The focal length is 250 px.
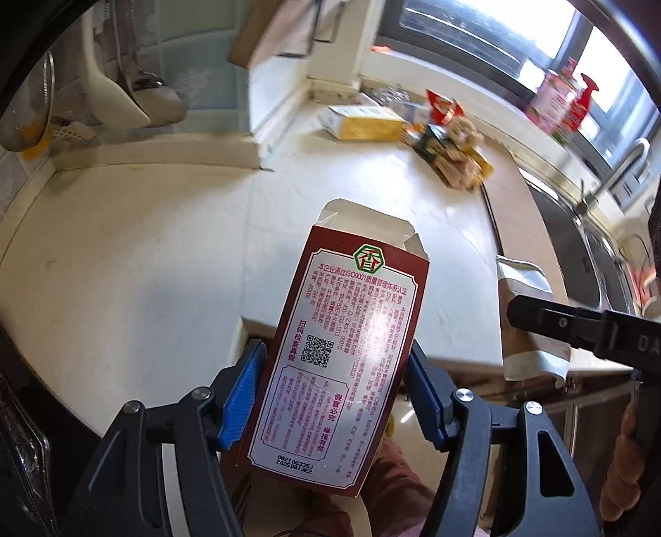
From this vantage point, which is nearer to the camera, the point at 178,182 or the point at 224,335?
the point at 224,335

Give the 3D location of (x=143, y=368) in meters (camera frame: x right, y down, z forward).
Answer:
(-0.144, 0.069, 0.150)

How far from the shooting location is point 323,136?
1.002 feet

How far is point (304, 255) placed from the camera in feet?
0.312

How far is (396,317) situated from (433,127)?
35.7 cm

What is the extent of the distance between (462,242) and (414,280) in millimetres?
209

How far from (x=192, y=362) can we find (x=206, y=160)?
228mm

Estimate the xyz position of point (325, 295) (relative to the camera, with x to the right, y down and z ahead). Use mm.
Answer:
(-1, 6, 91)

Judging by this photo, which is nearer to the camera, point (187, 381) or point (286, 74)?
point (187, 381)

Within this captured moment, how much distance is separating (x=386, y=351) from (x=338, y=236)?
0.046 meters

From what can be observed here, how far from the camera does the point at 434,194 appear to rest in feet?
0.946

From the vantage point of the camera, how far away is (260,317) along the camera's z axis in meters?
0.187

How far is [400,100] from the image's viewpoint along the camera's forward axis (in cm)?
38.4

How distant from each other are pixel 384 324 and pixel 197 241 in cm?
18.7

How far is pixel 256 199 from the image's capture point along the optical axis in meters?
0.237

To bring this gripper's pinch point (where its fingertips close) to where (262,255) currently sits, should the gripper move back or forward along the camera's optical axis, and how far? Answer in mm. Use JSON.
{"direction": "forward", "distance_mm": 79}

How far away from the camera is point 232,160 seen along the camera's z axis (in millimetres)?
255

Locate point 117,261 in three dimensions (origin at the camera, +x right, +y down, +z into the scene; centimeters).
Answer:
(-20.3, -1.7, 18.1)

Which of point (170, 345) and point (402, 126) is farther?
point (402, 126)

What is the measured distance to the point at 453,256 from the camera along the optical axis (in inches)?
9.73

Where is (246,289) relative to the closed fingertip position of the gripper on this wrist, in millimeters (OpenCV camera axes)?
(-65, -27, 64)

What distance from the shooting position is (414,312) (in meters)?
0.090

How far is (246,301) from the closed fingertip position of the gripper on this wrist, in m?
0.089

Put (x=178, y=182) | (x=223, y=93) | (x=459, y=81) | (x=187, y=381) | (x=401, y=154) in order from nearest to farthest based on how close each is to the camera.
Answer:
(x=187, y=381) → (x=223, y=93) → (x=178, y=182) → (x=401, y=154) → (x=459, y=81)

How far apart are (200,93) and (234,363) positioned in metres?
0.270

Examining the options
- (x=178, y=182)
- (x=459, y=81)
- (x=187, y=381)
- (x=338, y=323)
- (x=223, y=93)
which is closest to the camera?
(x=338, y=323)

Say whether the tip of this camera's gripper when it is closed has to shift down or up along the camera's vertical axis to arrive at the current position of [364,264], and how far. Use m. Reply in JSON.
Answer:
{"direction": "up", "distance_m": 0.040}
